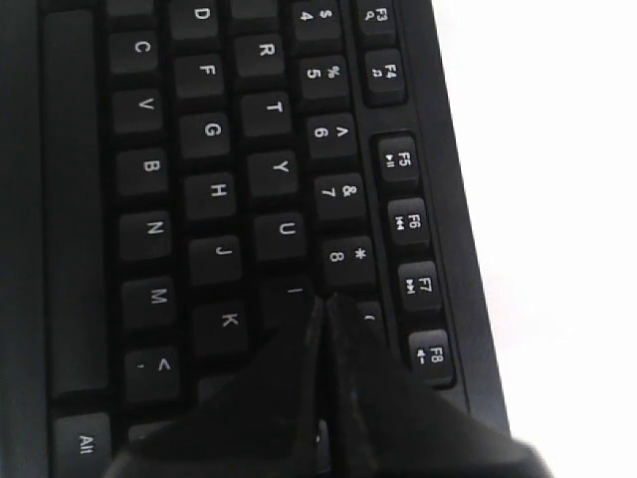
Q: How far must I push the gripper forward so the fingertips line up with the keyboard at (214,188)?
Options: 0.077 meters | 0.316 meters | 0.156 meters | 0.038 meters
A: 0.038 meters
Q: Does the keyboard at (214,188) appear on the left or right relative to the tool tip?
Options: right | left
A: left
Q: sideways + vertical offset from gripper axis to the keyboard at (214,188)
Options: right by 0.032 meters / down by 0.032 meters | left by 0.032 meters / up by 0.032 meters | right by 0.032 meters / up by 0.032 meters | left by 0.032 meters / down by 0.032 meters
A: left by 0.032 meters / up by 0.032 meters
